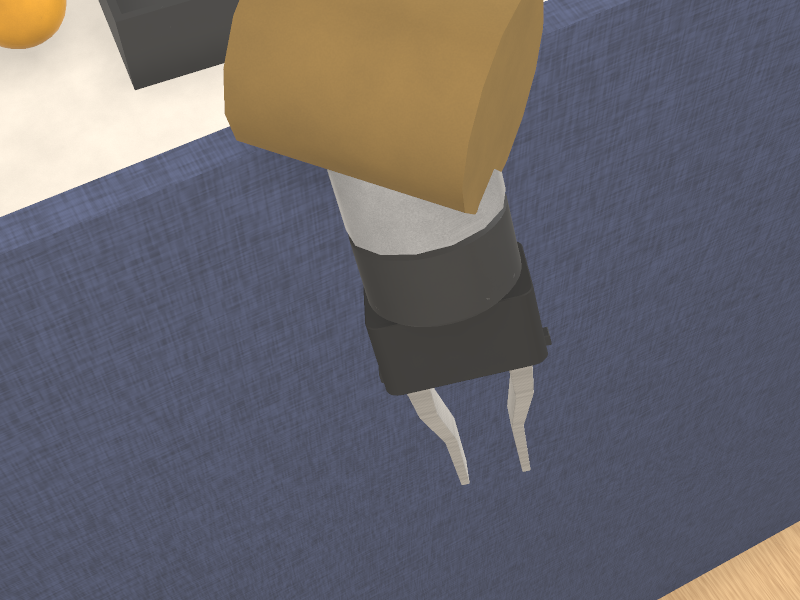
If I'm looking through this camera, how far away is the surface at (407,384)?
0.574 metres
Along the viewing direction, how far away is the surface at (530,14)?
0.493 metres
Which is at less depth: the surface at (208,61) or the surface at (482,264)?
the surface at (482,264)
